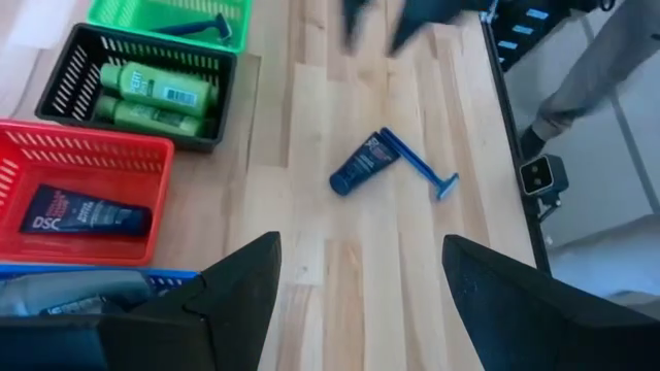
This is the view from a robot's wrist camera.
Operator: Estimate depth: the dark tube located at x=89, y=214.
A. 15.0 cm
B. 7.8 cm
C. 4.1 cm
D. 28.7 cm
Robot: D
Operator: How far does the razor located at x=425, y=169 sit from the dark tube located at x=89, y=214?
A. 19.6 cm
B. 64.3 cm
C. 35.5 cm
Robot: C
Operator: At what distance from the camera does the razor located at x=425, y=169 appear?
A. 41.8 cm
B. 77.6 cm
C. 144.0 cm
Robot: A
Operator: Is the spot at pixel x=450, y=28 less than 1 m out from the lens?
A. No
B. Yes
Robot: B
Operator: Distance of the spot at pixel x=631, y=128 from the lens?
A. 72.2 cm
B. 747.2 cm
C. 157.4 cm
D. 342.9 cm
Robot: C
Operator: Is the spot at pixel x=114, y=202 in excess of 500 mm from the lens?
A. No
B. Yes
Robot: A
